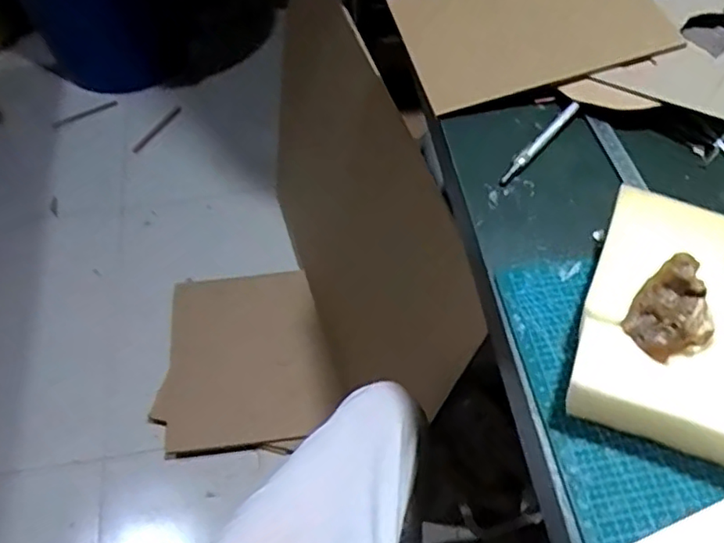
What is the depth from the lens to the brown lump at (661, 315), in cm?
35.5
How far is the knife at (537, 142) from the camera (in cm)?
50.1
